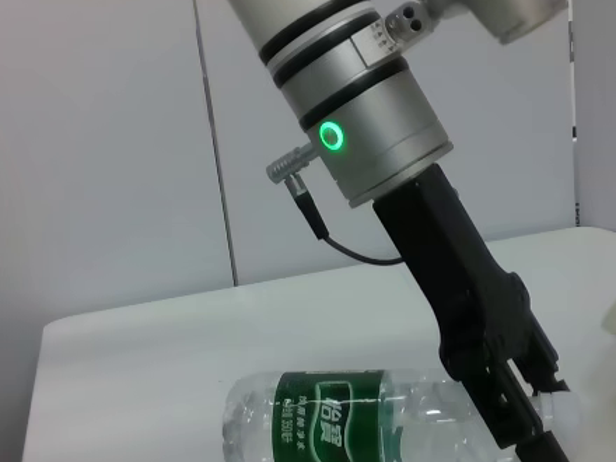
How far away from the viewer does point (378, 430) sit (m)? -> 0.401 m
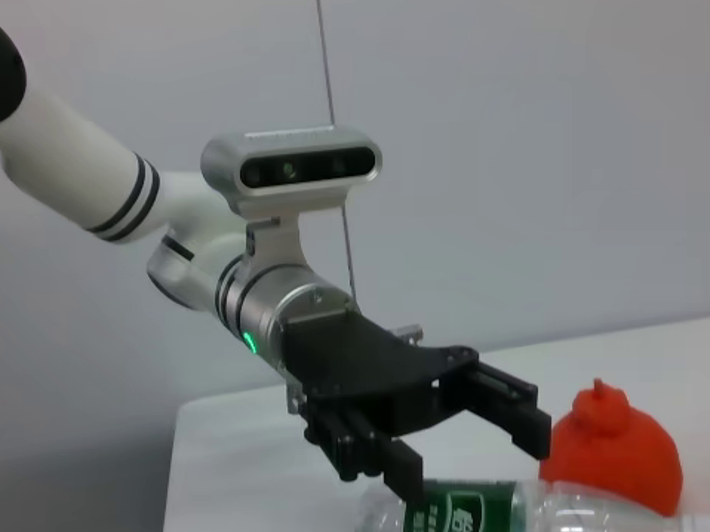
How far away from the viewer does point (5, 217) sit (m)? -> 0.824 m
